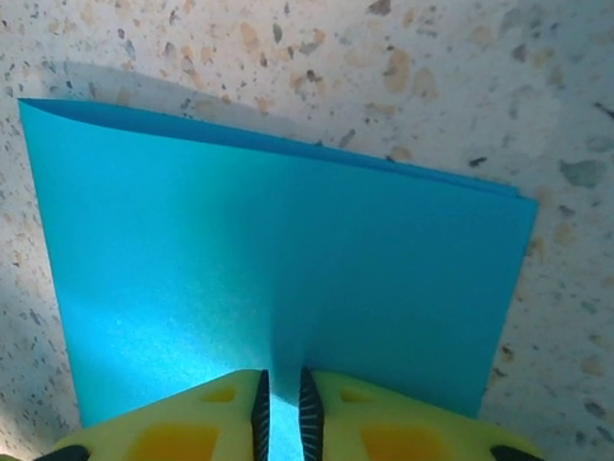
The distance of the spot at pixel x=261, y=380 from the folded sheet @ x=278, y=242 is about 2.4cm.
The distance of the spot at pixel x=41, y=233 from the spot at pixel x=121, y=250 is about 3.6cm.
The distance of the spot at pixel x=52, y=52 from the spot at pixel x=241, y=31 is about 4.8cm.
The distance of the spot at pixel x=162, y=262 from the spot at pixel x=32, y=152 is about 4.0cm.
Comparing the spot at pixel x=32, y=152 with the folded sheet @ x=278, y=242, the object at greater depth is the spot at pixel x=32, y=152.
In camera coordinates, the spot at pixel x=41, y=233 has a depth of 12.2cm.
